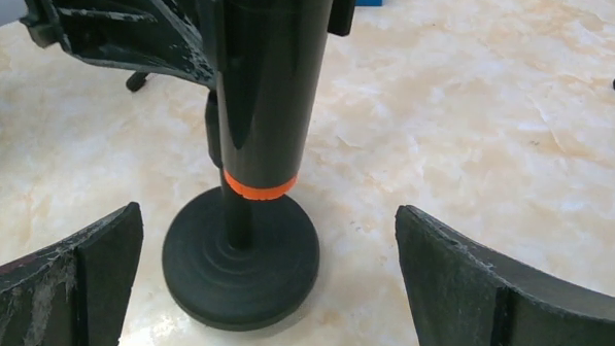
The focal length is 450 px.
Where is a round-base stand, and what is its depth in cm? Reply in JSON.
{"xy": [242, 286], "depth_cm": 28.9}
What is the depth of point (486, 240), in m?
0.323
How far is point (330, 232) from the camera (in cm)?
34.3
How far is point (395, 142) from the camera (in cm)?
39.4
